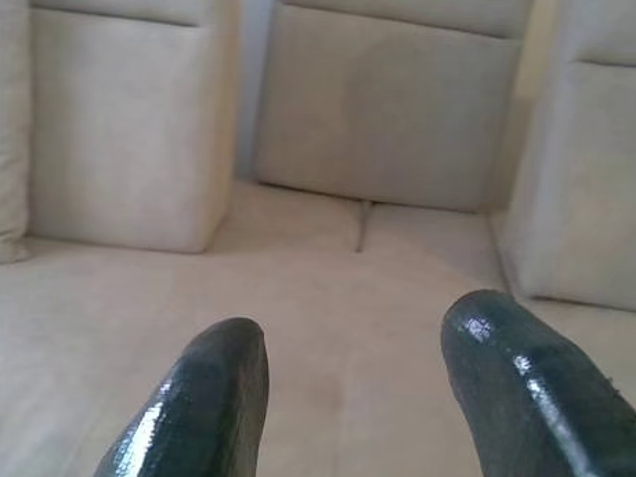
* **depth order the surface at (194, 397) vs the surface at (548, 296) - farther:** the surface at (548, 296)
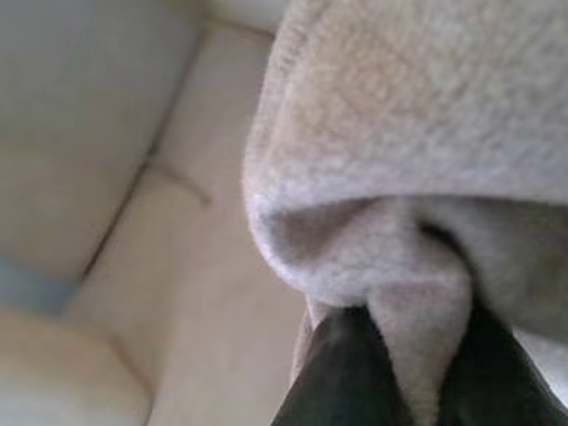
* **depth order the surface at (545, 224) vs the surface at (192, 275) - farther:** the surface at (192, 275)
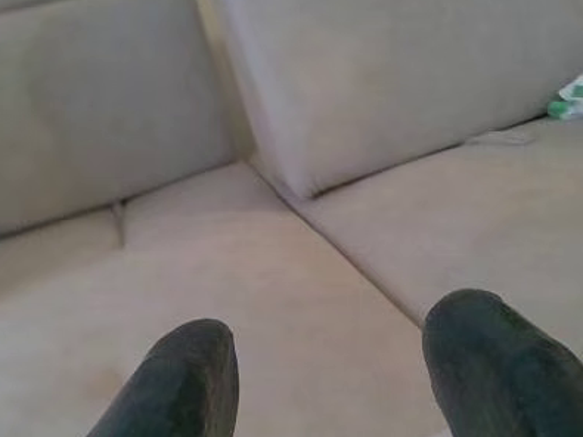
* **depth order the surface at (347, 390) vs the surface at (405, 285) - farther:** the surface at (405, 285)
